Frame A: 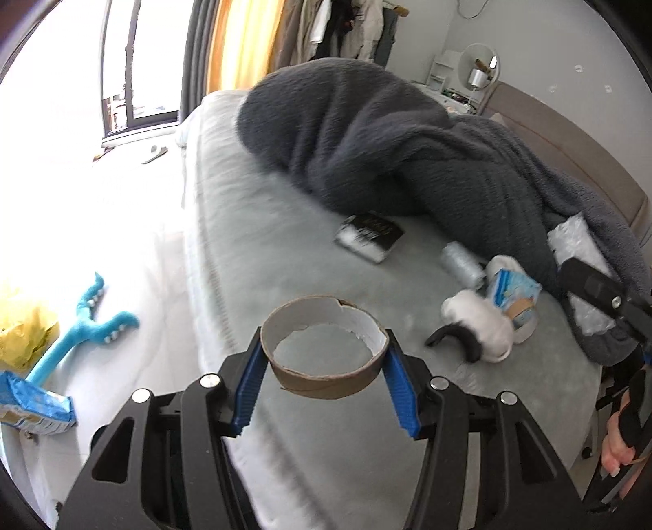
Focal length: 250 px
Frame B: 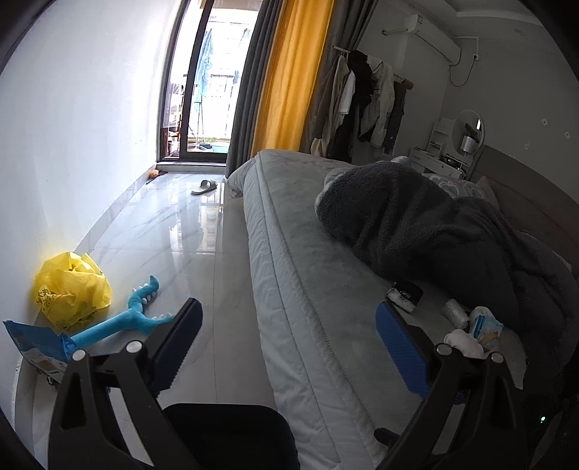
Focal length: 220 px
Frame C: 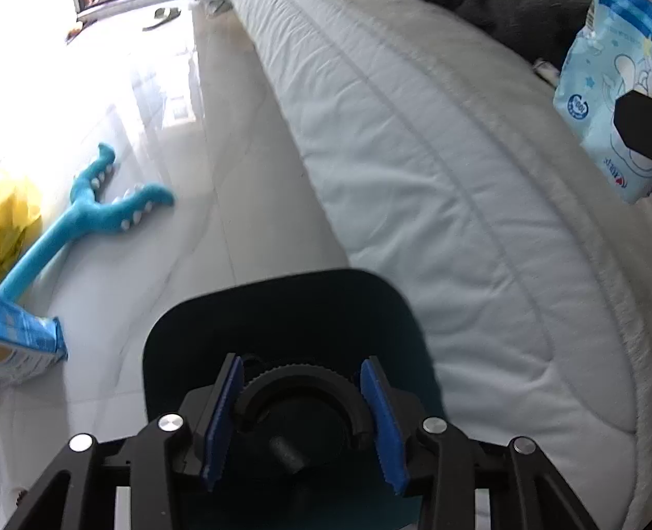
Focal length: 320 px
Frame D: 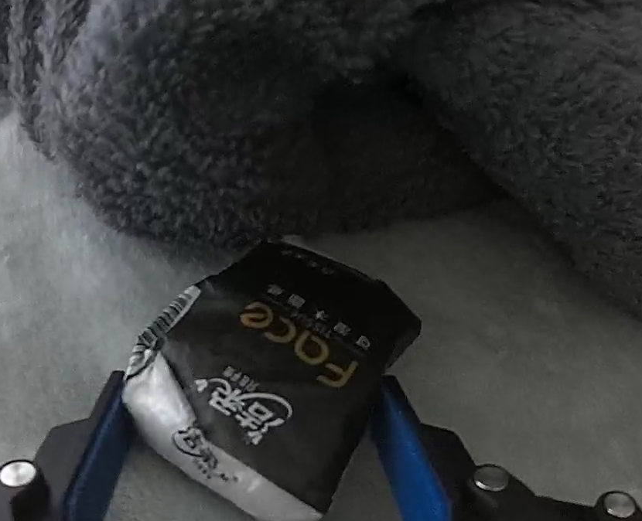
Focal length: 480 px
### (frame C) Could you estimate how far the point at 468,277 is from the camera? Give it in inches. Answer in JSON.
{"value_in": 7.8}

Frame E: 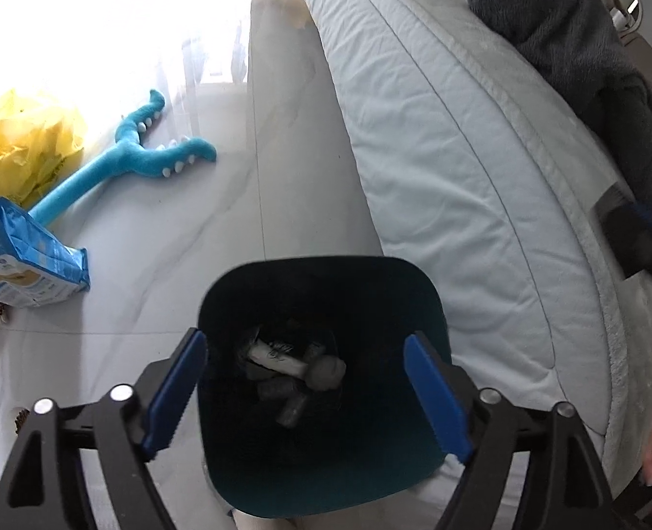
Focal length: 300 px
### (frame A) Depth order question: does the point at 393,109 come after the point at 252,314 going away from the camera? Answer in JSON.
{"value": true}

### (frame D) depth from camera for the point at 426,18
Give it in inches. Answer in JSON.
{"value_in": 3.7}

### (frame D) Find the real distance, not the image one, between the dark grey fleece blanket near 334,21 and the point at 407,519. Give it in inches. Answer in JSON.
{"value_in": 4.0}

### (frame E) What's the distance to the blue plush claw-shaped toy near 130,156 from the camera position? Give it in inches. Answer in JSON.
{"value_in": 19.0}

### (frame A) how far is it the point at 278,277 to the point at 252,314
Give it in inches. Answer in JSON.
{"value_in": 1.6}

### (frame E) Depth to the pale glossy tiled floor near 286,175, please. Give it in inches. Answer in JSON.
{"value_in": 24.0}

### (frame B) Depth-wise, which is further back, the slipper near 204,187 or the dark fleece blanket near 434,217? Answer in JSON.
{"value": "slipper"}

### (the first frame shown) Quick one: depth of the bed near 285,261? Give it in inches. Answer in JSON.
{"value_in": 8.9}

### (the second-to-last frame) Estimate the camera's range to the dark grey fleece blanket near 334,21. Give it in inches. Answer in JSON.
{"value_in": 3.5}

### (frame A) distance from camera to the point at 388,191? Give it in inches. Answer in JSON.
{"value_in": 11.3}

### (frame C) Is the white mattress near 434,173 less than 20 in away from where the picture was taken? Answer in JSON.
{"value": true}

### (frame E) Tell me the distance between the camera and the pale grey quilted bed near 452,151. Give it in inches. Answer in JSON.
{"value_in": 9.7}

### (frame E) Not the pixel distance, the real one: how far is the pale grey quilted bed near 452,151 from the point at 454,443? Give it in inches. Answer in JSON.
{"value_in": 9.9}

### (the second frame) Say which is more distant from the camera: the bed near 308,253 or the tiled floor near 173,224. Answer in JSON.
{"value": "tiled floor"}

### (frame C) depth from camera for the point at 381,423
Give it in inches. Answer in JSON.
{"value_in": 3.5}

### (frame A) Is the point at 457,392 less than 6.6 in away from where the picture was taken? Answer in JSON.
{"value": true}

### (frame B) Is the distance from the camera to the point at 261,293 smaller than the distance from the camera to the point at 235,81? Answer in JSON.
{"value": true}

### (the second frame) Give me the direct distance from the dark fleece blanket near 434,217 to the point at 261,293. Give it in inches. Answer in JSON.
{"value_in": 16.0}

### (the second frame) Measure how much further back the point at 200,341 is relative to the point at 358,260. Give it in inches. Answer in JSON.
{"value_in": 8.4}

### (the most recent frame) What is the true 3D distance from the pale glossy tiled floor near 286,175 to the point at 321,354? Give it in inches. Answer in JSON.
{"value_in": 14.5}

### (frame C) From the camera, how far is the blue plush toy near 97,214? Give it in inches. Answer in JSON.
{"value_in": 19.7}

